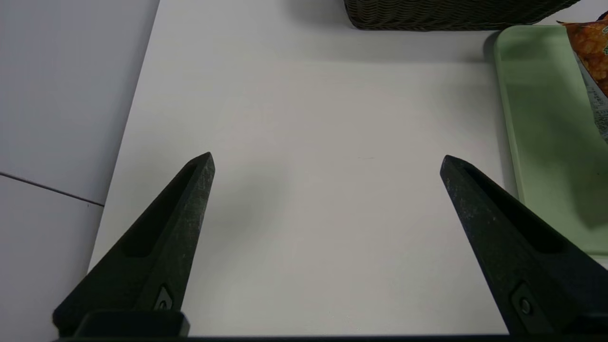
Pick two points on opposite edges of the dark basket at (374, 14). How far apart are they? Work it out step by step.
Actual size ≈ 22.8 cm
Edge pixels: (348, 15), (548, 15)
Apparent size = 548 − 348 = 200 px
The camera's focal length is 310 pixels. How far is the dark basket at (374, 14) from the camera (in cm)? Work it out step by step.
Distance from the camera = focal length × actual size / apparent size = 310 × 22.8 / 200 = 35.3 cm
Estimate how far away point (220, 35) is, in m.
0.392
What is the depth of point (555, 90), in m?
0.347
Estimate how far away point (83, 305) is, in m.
0.062
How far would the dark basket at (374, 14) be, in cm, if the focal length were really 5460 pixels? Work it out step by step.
Distance from the camera = focal length × actual size / apparent size = 5460 × 22.8 / 200 = 622.4 cm
